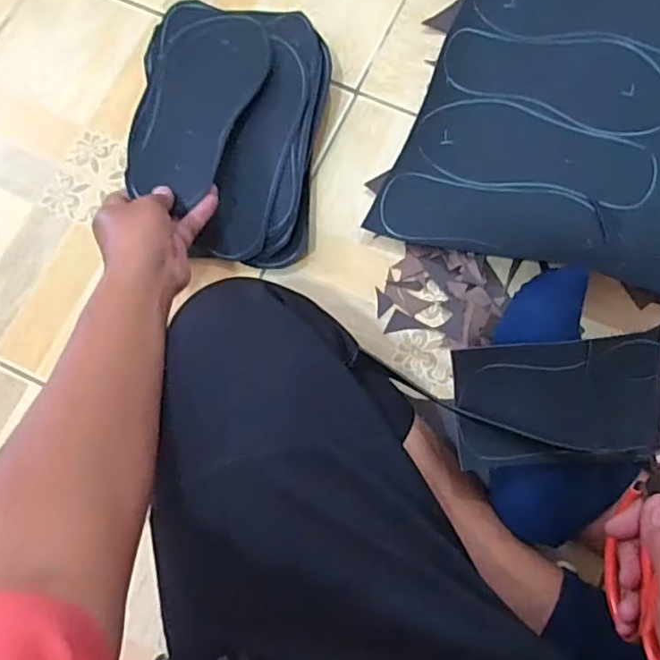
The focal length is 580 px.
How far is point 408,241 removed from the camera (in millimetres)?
556

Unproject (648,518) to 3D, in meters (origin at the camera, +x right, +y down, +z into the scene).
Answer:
(0.187, 0.110, 0.324)

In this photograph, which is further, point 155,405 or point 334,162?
point 334,162

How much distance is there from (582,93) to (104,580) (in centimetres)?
57.7

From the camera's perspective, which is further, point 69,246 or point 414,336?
point 69,246

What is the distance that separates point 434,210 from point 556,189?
0.128m

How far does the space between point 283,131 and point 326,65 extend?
81 millimetres

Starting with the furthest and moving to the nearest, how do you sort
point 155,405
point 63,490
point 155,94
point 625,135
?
point 155,94
point 625,135
point 155,405
point 63,490

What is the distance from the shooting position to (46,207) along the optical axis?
2.094ft

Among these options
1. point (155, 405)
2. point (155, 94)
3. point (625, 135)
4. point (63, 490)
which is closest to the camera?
point (63, 490)

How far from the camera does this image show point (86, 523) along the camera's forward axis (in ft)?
1.120

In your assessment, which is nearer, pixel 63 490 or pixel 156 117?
pixel 63 490

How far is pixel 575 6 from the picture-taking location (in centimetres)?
57.1

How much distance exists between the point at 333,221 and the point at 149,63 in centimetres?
25.6

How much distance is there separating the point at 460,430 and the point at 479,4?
457 mm

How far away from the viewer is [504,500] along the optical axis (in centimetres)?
47.6

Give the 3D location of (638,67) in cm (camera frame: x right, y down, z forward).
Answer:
(31.6, -27.0, 53.9)

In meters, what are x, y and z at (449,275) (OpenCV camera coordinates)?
(0.117, -0.054, 0.547)

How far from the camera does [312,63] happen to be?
1.934 ft

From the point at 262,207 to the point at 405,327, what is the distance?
18.3 cm

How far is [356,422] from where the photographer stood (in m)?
0.420

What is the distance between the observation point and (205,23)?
2.061ft

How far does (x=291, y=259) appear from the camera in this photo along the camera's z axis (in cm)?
58.2
